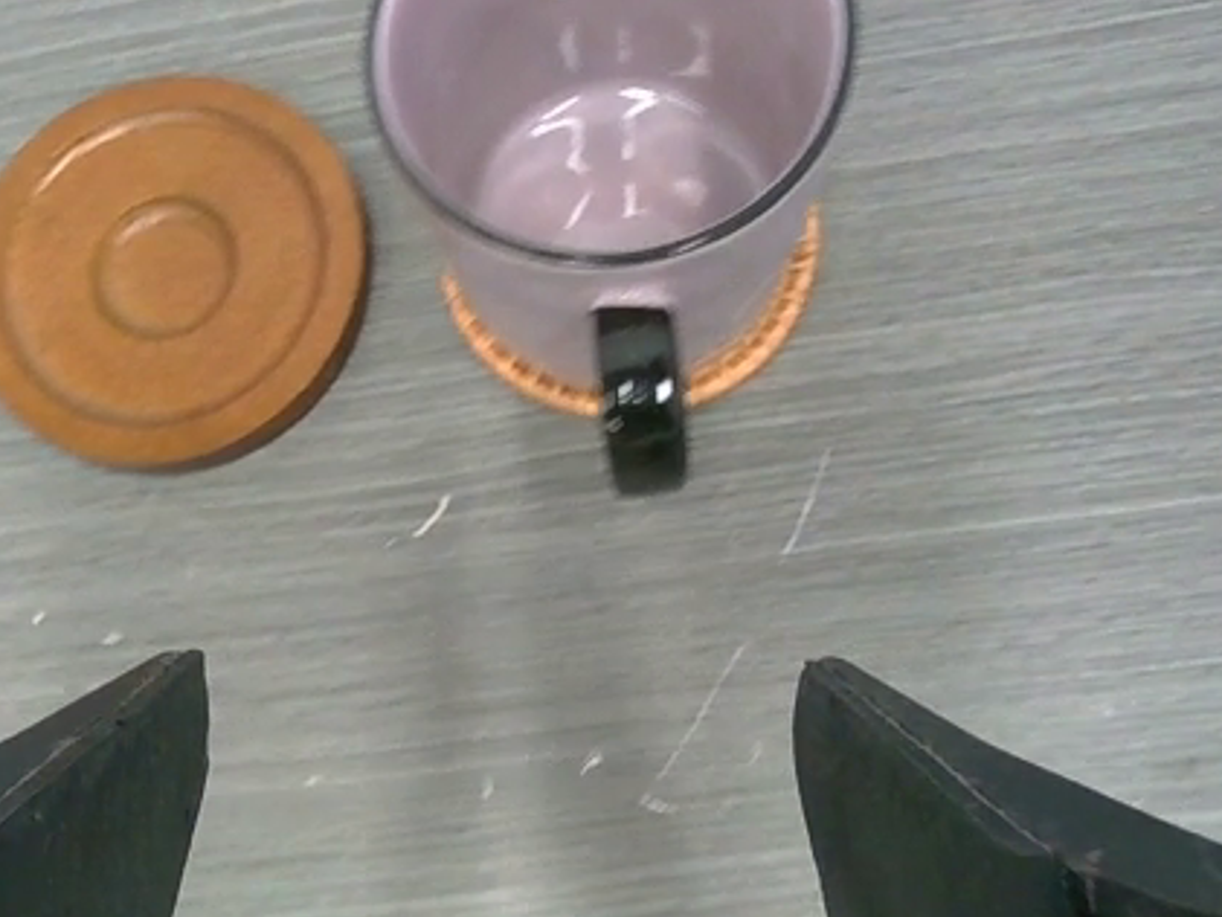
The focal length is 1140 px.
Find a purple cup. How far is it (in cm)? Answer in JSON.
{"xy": [608, 39], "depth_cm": 26.7}
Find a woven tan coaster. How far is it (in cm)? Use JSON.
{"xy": [712, 387], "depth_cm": 28.1}
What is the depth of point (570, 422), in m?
0.29
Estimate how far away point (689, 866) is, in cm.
26.5
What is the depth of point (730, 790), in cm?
26.7
